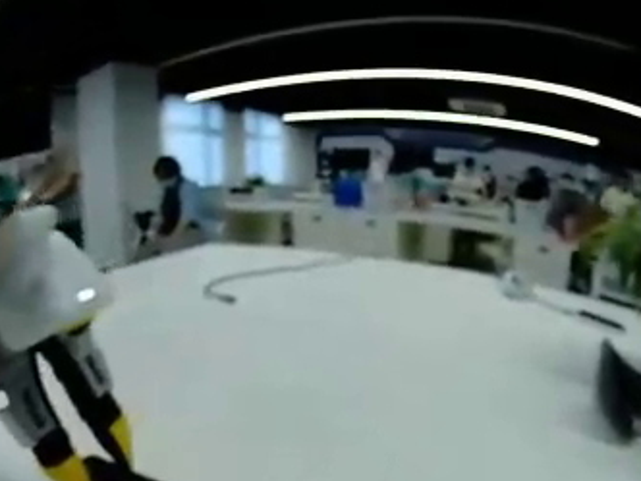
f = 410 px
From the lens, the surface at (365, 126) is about 215.6 inches away.
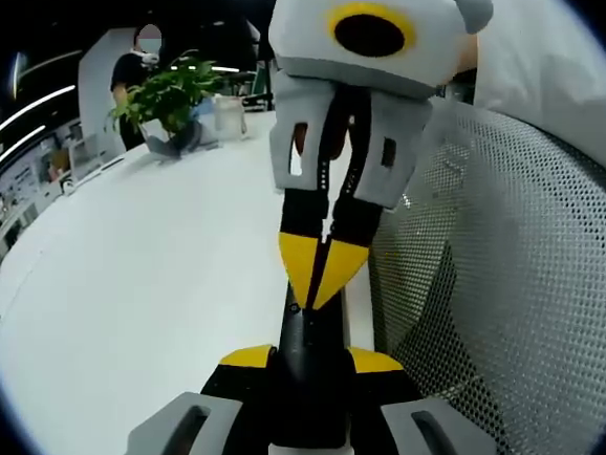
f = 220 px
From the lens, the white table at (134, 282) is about 6.6 inches away.
